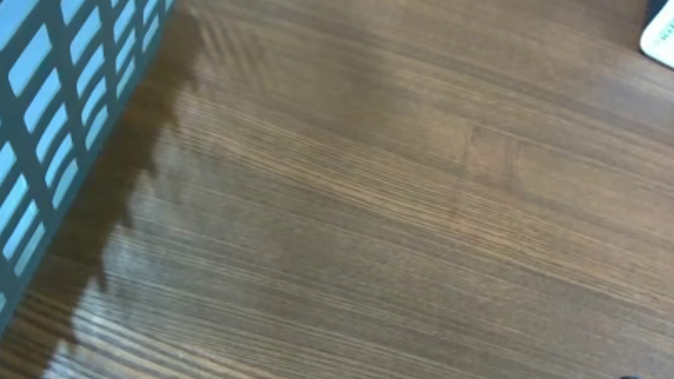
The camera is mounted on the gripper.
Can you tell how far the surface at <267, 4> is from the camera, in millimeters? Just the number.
426
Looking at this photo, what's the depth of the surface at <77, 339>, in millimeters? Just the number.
278
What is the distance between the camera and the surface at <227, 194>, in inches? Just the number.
13.3
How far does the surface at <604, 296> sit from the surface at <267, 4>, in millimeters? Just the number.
324
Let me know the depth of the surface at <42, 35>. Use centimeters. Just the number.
18.8
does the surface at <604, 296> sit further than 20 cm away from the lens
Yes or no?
Yes
